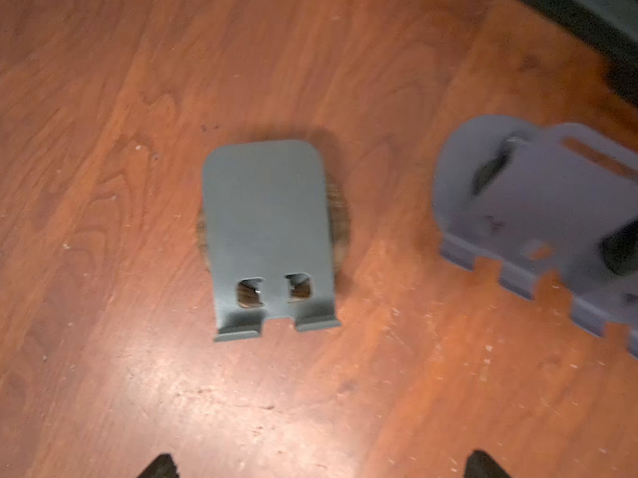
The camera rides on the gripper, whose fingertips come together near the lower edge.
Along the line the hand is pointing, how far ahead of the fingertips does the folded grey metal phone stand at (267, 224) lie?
The folded grey metal phone stand at (267, 224): 133 mm.
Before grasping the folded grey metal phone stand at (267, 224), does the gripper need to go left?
Yep
